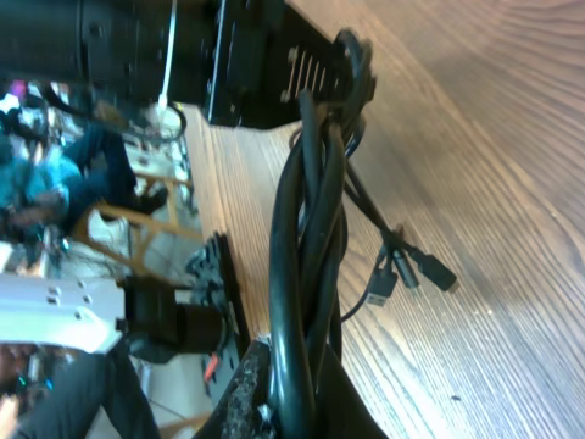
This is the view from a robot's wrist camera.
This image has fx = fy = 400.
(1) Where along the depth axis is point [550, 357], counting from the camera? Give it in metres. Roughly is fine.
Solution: 0.27
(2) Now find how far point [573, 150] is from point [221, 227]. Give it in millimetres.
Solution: 489
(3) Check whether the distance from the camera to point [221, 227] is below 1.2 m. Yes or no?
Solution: Yes
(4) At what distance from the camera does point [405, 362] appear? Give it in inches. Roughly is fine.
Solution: 14
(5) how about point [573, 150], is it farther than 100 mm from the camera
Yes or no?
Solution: Yes
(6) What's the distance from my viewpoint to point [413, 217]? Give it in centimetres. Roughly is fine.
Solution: 38
